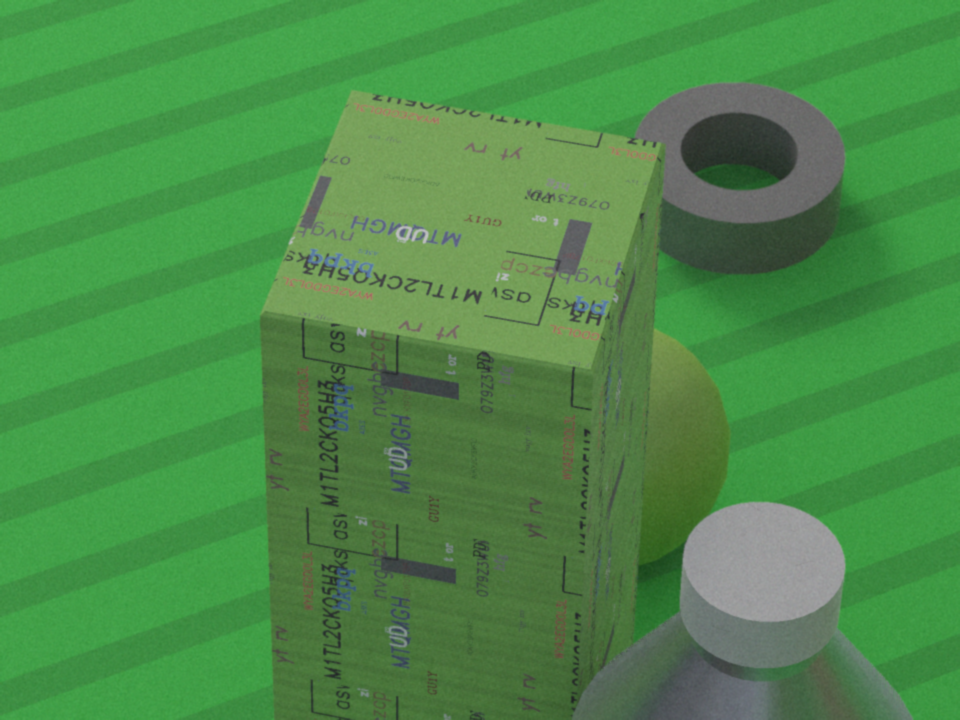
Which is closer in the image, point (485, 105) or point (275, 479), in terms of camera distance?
point (275, 479)

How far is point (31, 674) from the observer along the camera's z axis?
0.924 metres

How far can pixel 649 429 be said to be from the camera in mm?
913

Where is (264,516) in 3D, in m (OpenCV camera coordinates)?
(-0.054, 0.040, 0.963)

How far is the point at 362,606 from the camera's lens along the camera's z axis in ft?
2.553

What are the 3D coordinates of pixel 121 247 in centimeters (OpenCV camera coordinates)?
(-9.7, -3.0, 103.2)

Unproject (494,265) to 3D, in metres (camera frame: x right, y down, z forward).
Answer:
(0.003, -0.018, 0.736)

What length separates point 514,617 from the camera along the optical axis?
0.769m

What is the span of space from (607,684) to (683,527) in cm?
18.6

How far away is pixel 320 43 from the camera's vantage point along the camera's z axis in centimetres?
109.4

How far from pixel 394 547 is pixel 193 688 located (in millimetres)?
172

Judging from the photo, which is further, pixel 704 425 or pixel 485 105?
pixel 485 105

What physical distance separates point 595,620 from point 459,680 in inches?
1.21

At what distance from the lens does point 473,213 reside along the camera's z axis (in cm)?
74.7

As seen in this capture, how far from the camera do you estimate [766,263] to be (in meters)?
1.027

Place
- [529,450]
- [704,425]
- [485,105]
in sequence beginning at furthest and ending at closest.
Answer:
1. [485,105]
2. [704,425]
3. [529,450]

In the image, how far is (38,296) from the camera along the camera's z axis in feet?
3.341

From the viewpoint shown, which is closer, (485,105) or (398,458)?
(398,458)

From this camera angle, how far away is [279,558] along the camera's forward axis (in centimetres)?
77.4

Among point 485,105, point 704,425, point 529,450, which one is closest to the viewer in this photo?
point 529,450

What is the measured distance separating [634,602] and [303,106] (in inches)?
10.43

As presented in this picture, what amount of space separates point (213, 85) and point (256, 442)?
5.58 inches

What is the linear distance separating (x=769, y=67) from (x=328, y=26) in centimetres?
12.7
